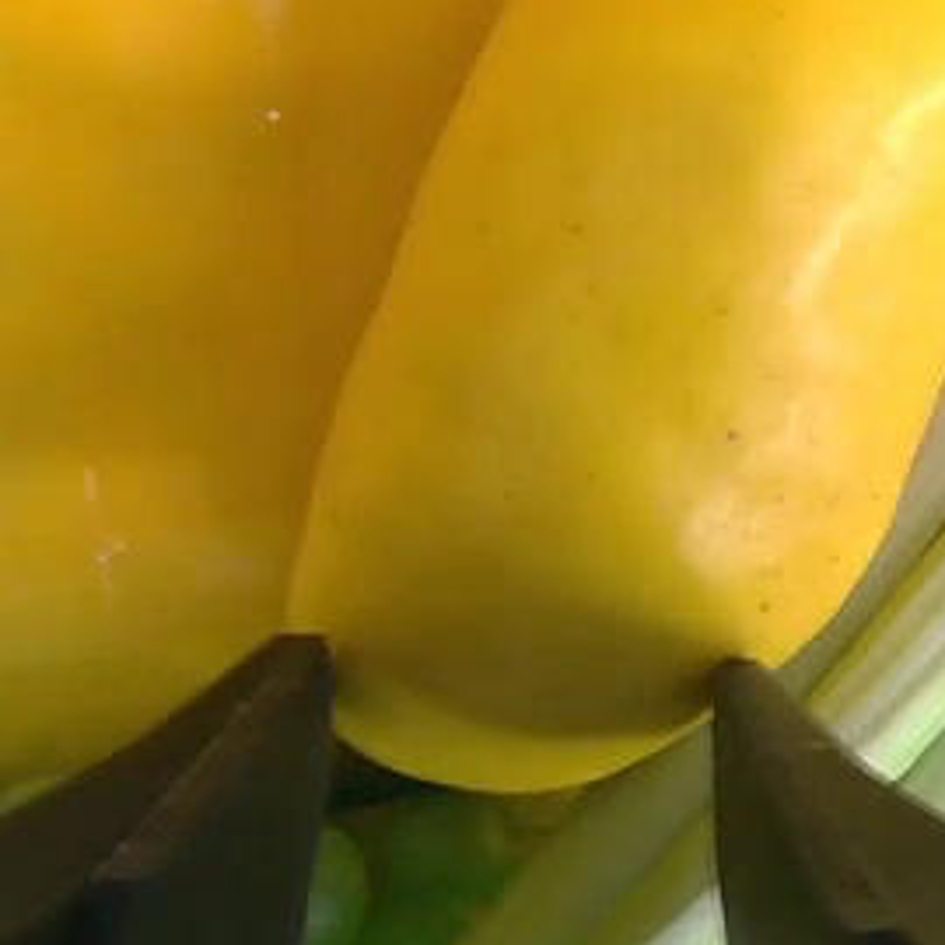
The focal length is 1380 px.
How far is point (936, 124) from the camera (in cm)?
12.4
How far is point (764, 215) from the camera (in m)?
0.123
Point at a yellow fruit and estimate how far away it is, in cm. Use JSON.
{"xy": [757, 117], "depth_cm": 12.1}
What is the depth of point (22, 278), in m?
0.154
